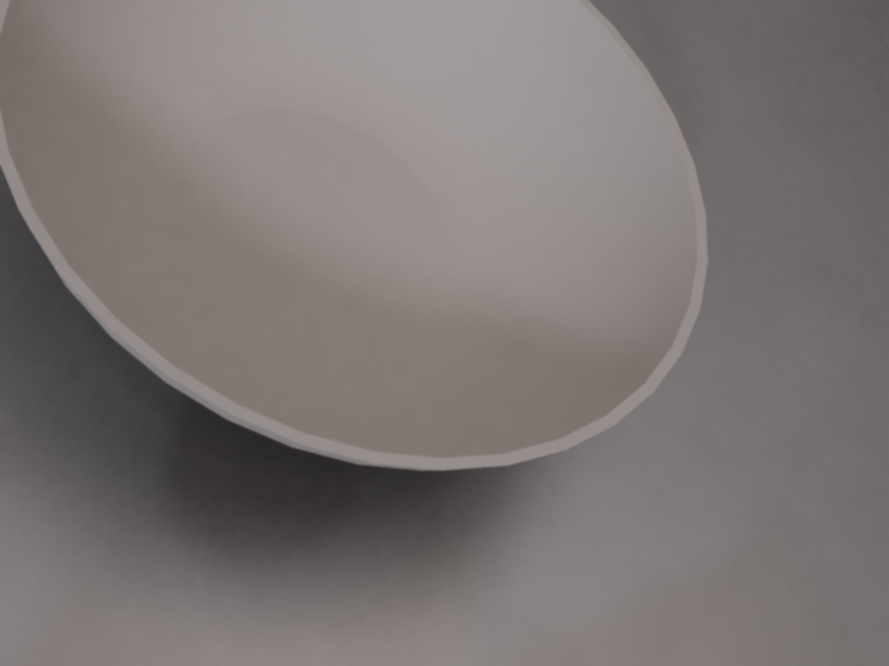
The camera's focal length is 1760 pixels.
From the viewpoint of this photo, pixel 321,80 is 495 mm away.
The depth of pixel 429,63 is 501 mm.
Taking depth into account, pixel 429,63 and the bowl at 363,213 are 54 mm apart.
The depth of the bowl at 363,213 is 477 mm.
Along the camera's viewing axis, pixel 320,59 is 495 mm out.
